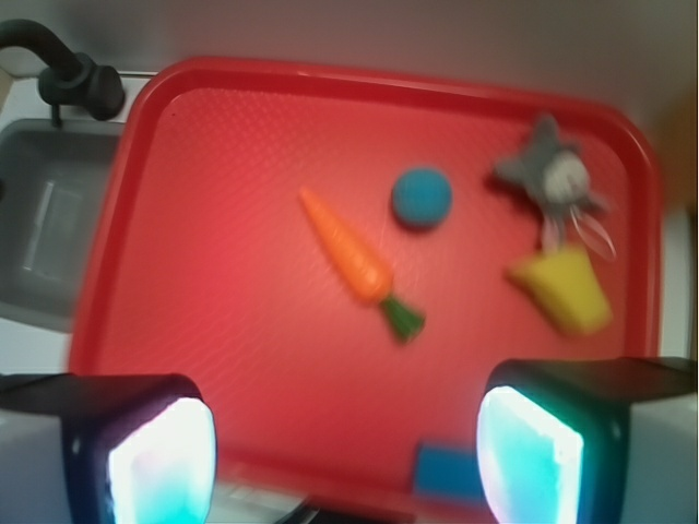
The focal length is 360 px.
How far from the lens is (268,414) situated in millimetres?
271

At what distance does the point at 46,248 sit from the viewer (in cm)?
31.5

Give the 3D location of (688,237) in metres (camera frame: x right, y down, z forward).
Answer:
(0.293, -0.025, 0.266)

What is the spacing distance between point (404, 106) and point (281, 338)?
8.49 inches

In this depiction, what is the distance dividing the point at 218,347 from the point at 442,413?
0.584ft

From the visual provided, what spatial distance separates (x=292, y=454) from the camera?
26.3 cm

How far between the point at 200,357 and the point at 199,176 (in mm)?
148

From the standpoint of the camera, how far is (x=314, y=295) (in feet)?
0.928

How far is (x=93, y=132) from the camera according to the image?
32.0 centimetres

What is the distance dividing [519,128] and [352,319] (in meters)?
0.209

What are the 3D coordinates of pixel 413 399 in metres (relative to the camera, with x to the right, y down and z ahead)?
(0.061, 0.099, 0.269)

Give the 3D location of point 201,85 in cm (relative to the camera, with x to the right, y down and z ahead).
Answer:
(-11.4, -15.9, 30.8)

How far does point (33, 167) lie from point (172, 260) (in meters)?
0.186

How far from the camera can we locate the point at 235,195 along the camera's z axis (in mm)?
295

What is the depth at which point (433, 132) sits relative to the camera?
0.963 ft

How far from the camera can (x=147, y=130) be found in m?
0.301

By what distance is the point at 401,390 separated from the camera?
0.887 feet

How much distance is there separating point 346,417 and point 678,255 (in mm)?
296
